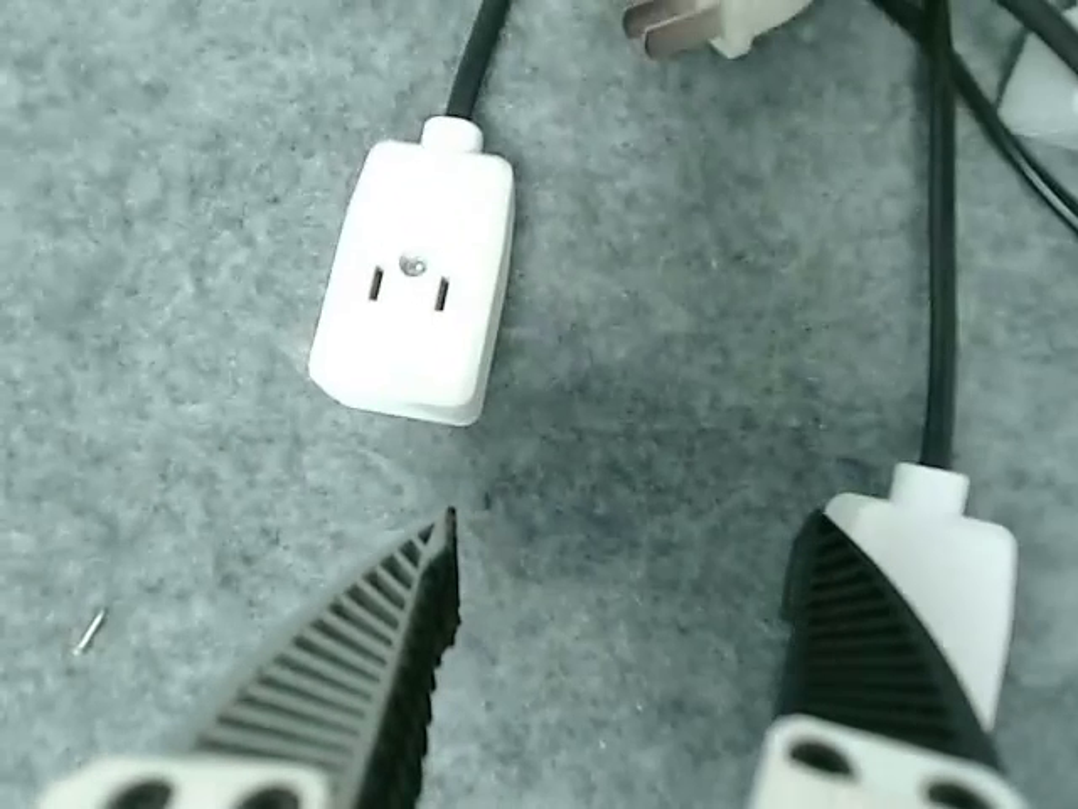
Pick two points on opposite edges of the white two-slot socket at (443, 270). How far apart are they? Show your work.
True size ≈ 3.1 cm
Edge pixels: (338, 247), (506, 284)
Apparent size = √((506 − 338)² + (284 − 247)²) = 172 px
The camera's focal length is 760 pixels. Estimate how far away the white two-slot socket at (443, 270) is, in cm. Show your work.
Distance from the camera = focal length × true size ÷ apparent size = 760 × 3.1 ÷ 172 = 13.7 cm
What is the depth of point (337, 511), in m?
0.154
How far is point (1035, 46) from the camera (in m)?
0.150
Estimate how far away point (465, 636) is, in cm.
15.1
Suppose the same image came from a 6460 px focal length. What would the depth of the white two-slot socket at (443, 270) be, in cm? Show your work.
Distance from the camera = focal length × true size ÷ apparent size = 6460 × 3.1 ÷ 172 = 116.4 cm
